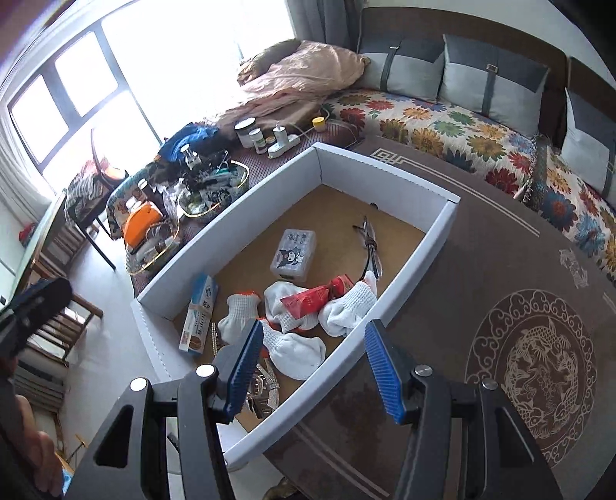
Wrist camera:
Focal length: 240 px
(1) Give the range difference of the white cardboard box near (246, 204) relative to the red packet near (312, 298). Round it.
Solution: 3 inches
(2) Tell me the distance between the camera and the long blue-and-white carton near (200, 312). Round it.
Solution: 14 inches
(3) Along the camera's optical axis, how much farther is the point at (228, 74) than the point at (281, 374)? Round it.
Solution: 72 inches
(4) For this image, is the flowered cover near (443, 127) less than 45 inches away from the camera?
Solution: yep
